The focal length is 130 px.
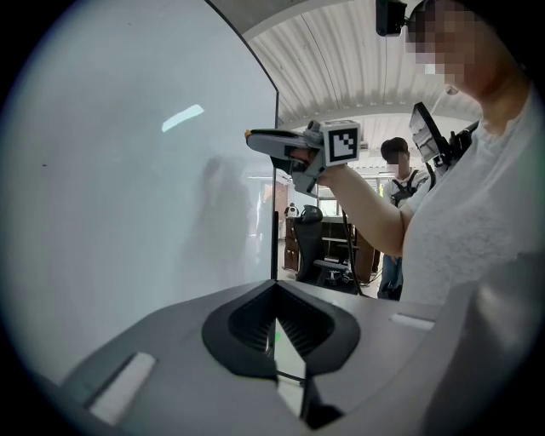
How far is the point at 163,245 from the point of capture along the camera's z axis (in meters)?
0.155

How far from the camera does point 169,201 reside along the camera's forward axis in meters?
0.163

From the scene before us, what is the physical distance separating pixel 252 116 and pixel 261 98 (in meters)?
0.123

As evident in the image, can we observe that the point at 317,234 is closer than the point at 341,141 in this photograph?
No

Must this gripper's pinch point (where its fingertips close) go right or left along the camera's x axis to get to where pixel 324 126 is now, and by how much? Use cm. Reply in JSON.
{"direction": "right", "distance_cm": 6.6}

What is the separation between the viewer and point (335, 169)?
0.233 meters

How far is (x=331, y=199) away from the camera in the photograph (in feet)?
14.929

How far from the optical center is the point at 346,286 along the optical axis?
3.278 ft

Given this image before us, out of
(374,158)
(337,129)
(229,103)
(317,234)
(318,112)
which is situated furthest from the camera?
(374,158)

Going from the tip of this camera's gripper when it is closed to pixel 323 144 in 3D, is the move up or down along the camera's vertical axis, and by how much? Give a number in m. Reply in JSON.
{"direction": "up", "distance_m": 0.172}

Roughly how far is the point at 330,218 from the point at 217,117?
187.1 centimetres

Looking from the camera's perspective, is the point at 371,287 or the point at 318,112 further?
the point at 318,112

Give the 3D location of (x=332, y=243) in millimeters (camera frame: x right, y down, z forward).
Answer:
(931, 426, 1922)

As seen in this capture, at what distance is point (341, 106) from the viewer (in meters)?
1.707

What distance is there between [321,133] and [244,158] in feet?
0.708

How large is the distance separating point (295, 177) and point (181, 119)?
0.236 m

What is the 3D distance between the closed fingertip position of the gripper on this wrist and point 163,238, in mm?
180

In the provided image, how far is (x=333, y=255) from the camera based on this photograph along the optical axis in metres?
1.872

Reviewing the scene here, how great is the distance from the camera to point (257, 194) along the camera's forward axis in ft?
1.311

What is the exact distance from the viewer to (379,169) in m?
3.872

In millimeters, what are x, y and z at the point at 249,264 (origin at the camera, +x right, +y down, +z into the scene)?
(-76, 143, 373)

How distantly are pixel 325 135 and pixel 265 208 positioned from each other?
0.312 metres

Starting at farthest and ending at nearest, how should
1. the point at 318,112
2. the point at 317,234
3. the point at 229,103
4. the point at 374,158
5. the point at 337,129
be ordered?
the point at 374,158 → the point at 318,112 → the point at 317,234 → the point at 229,103 → the point at 337,129

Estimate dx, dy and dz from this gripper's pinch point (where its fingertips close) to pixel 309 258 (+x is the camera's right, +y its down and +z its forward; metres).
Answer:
(0.324, 0.332, 1.038)

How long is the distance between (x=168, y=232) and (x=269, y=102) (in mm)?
582

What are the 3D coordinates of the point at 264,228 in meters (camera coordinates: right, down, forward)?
(-0.034, 0.040, 0.448)

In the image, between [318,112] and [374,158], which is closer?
[318,112]
